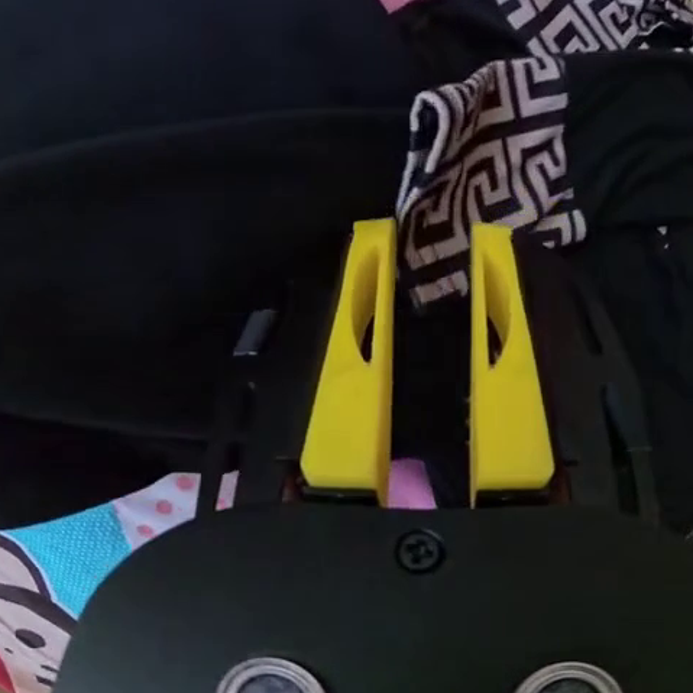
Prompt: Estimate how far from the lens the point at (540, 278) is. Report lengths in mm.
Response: ~92mm

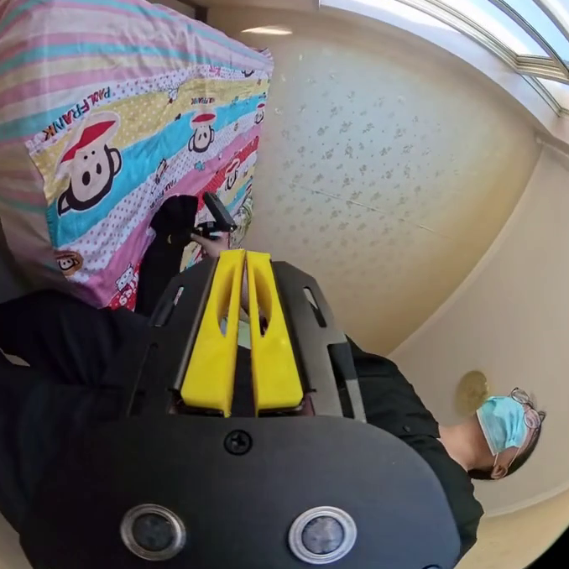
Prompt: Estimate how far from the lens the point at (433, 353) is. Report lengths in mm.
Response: ~2324mm

